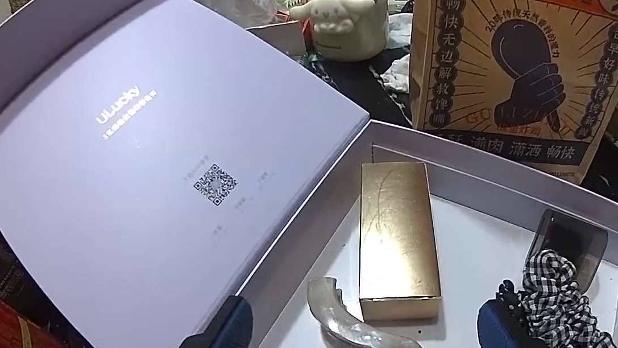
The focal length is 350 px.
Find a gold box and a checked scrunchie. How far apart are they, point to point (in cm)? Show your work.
Gold box: at (398, 237), depth ~ 20.0 cm
Checked scrunchie: at (568, 311), depth ~ 16.2 cm
Gap across the image ~ 10.1 cm
Depth gap = 20.0 - 16.2 = 3.8 cm
Straight-line distance = sqrt(gap across the image**2 + depth gap**2) = sqrt(10.1**2 + 3.8**2) = 10.8 cm
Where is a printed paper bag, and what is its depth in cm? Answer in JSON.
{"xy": [527, 32], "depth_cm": 17.4}
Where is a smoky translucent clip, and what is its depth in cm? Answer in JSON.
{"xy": [571, 243], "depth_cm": 18.6}
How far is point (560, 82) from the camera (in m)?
0.194
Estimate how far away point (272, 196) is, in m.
0.190
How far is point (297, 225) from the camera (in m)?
0.197
